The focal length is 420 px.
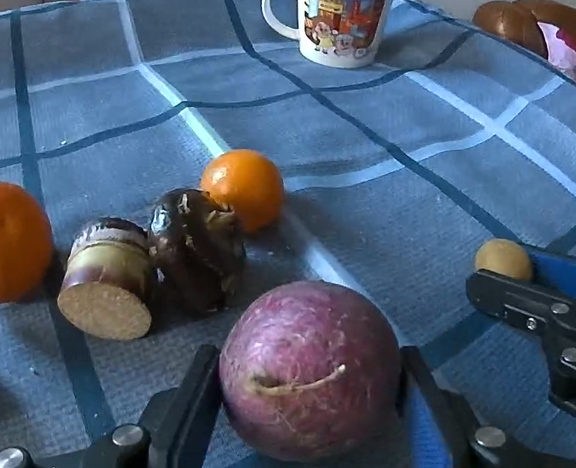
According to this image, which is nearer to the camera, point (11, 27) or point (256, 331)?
point (256, 331)

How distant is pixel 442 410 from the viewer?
0.270 feet

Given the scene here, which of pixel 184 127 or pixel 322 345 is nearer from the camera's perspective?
pixel 322 345

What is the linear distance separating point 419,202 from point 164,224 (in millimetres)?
139

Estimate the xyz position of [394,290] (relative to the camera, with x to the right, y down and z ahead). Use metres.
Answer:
(0.043, 0.023, 0.165)

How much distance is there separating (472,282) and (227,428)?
11.5 cm

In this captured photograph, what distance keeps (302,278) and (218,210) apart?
0.046m

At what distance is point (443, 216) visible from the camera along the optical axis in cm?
20.9

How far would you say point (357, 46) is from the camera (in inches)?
13.55

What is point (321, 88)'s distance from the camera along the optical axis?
31.4 centimetres

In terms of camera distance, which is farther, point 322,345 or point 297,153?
point 297,153

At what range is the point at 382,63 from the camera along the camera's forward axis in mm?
372

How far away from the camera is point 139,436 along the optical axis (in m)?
0.074

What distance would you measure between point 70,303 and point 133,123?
15.5 centimetres

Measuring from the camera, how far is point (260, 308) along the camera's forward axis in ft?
0.337

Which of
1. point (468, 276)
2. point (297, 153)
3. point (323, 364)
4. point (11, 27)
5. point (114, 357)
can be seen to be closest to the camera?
point (323, 364)

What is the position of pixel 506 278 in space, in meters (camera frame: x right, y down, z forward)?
(0.089, 0.018, 0.153)

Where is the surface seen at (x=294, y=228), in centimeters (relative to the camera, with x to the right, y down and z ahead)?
(0.3, -0.2, 18.1)

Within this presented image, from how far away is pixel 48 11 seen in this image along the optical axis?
0.297 metres

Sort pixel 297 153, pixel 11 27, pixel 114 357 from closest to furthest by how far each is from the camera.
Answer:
pixel 114 357 < pixel 297 153 < pixel 11 27

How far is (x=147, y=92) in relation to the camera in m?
0.277

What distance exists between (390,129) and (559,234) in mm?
132

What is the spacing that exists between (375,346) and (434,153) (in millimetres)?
195
